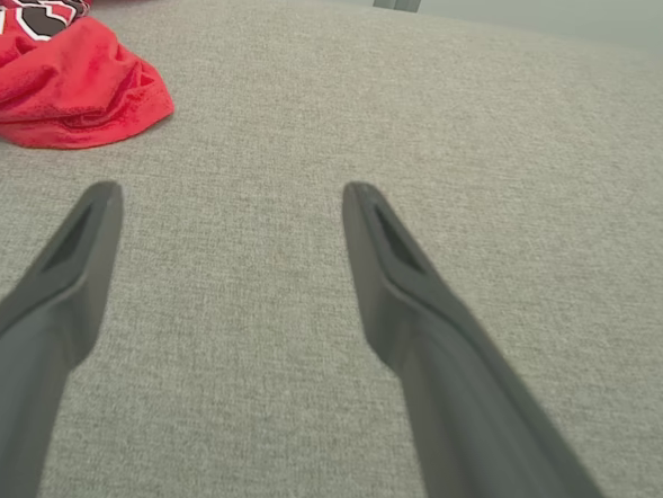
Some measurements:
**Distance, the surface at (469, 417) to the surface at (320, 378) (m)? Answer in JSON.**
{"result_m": 0.133}

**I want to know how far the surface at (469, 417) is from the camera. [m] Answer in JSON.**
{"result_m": 0.071}

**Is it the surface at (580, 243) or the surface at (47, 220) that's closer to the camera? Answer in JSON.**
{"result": "surface at (47, 220)"}

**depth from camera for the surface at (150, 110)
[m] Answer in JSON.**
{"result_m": 0.256}

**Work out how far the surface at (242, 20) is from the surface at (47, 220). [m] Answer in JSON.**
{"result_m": 0.232}

